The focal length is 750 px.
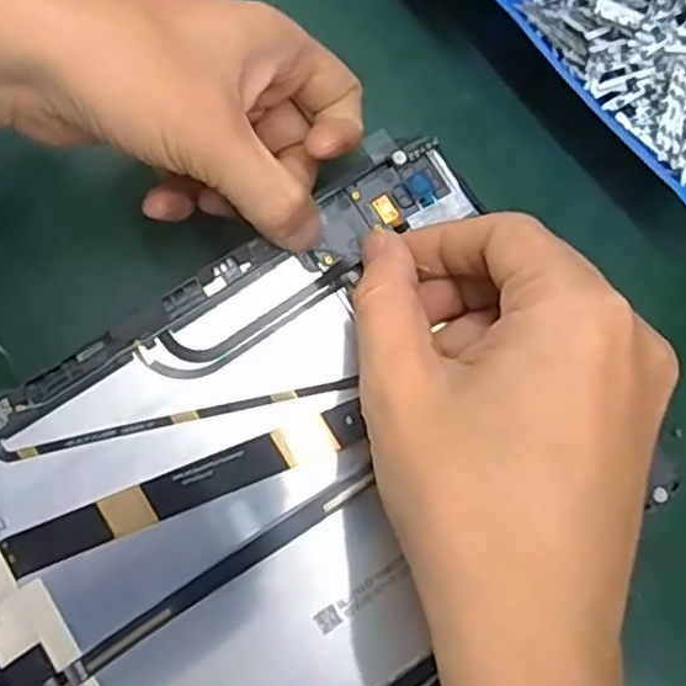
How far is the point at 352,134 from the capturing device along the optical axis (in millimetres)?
267

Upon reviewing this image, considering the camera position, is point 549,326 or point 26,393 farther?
point 26,393

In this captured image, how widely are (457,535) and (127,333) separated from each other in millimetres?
132

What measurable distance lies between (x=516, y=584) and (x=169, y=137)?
0.152 m

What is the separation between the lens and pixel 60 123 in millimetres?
233

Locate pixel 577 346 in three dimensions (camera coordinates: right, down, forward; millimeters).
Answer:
(55, 0, 182)

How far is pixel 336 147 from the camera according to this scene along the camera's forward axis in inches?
10.15

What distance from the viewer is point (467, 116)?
335mm

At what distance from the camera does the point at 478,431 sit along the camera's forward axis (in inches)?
7.44

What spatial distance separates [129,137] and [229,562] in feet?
0.452

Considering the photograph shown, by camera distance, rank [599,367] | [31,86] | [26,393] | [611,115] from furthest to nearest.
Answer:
[611,115]
[26,393]
[31,86]
[599,367]

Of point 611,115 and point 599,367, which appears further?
point 611,115

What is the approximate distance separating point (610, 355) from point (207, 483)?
13.6cm

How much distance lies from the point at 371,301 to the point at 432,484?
6.0 centimetres

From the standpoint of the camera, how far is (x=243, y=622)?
0.532m

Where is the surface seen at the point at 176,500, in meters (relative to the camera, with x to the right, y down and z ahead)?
(-0.056, 0.051, 0.253)

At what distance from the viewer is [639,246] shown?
0.325 metres

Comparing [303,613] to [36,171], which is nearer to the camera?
[36,171]

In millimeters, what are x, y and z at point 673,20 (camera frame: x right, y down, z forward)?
(139, -138, 311)

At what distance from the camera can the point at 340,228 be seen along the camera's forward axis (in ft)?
0.879

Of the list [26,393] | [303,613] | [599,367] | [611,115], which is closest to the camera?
[599,367]

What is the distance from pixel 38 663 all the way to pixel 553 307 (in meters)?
0.192

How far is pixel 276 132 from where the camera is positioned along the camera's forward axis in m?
0.280
